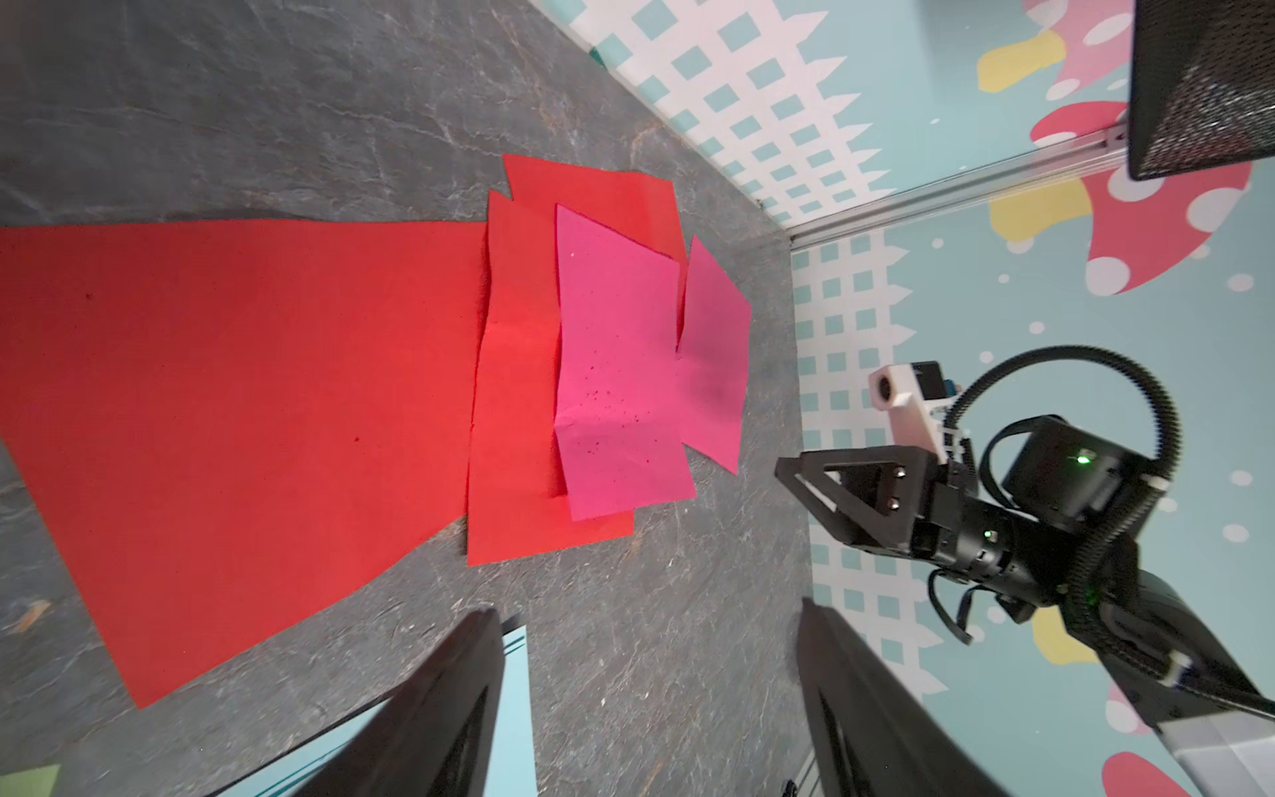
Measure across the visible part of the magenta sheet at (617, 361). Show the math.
Real size ≈ 20.7 cm
Edge pixels: (609, 230), (628, 509)
Apparent size = √((628 − 609)² + (509 − 230)²) = 280 px
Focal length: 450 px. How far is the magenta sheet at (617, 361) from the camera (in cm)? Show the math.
Depth = focal length × real size ÷ apparent size = 450 × 20.7 ÷ 280 = 33.3 cm
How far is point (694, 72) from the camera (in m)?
0.441
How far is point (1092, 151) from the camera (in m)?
0.559
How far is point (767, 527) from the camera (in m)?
0.563
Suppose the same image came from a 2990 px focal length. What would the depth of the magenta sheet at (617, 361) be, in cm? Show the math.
Depth = focal length × real size ÷ apparent size = 2990 × 20.7 ÷ 280 = 221.0 cm
